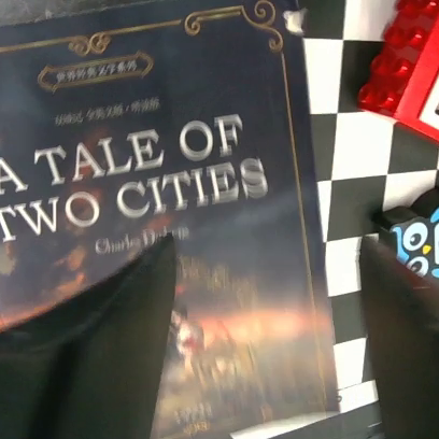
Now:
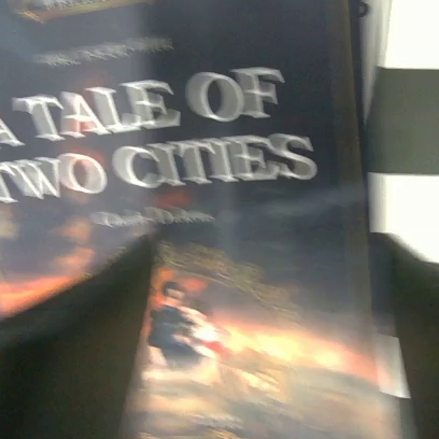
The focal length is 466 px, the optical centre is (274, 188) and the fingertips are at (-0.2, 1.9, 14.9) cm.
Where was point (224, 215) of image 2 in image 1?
[198, 230]
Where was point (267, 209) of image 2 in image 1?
[233, 219]
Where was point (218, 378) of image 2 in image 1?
[192, 372]
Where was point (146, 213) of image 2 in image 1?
[133, 236]
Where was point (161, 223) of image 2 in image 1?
[145, 243]
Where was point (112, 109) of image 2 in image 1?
[108, 155]
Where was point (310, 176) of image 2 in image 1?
[263, 195]
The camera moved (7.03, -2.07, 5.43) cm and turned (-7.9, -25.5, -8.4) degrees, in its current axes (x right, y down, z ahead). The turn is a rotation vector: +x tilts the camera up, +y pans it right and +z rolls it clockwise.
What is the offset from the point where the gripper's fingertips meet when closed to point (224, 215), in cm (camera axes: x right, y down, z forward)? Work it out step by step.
Match in image 1: (198, 230)
Lens distortion: small
Corrected for the turn = (198, 230) rotated by (7.9, 25.5, 8.4) degrees = (409, 169)
Disparity in x = 409 - 224 = 185 px
Pixels from centre = 409 - 274 = 135 px
Depth = (focal length * move right - pixels from centre * move ahead) / disparity = (466 * 7.03 - 135 * 5.43) / 185 = (3275.98 - 733.05) / 185 = 2542.93 / 185 = 13.7 cm
Right of the camera = (x - centre x) * depth / focal length = (224 - 274) * 13.7 / 466 = -1.5 cm
Down from the camera = (y - centre y) * depth / focal length = (215 - 188) * 13.7 / 466 = 0.8 cm
Offset = (right, down, depth) - fingertips = (-1.5, 0.8, 13.7) - (-0.2, 1.9, 14.9) = (-1.3, -1.1, -1.2) cm
Between the fingers? maybe
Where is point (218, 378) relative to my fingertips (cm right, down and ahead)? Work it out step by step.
Match in image 1: (192, 372)
Lens distortion: small
Corrected for the turn = (192, 372) rotated by (7.9, 25.5, 8.4) degrees = (381, 304)
Disparity in x = 381 - 218 = 163 px
Pixels from centre = 381 - 274 = 107 px
Depth = (focal length * move right - pixels from centre * move ahead) / disparity = (466 * 7.03 - 107 * 5.43) / 163 = (3275.98 - 581.01) / 163 = 2694.97 / 163 = 16.5 cm
Right of the camera = (x - centre x) * depth / focal length = (218 - 274) * 16.5 / 466 = -2.0 cm
Down from the camera = (y - centre y) * depth / focal length = (378 - 188) * 16.5 / 466 = 6.7 cm
Offset = (right, down, depth) - fingertips = (-2.0, 6.7, 16.5) - (-0.2, 1.9, 14.9) = (-1.8, 4.8, 1.6) cm
Between the fingers? no
